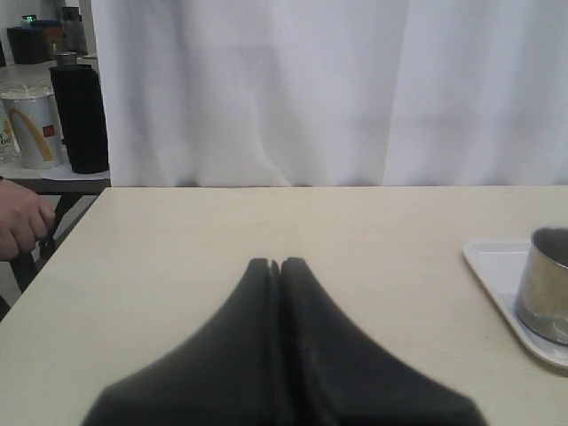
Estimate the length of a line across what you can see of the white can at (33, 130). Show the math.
Actual size ~ 14.8 cm
Endpoints: (25, 91), (41, 169)
Size in pixels = sqrt((41 - 25)**2 + (169 - 91)**2) = 80 px
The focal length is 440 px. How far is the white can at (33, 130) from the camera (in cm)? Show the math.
Distance from the camera = focal length * actual size / size in pixels = 440 * 14.8 / 80 = 81.4 cm
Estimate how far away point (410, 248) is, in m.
0.53
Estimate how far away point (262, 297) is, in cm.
9.2
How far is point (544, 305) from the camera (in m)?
0.39
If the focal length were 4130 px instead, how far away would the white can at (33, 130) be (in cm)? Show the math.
Distance from the camera = focal length * actual size / size in pixels = 4130 * 14.8 / 80 = 764.0 cm
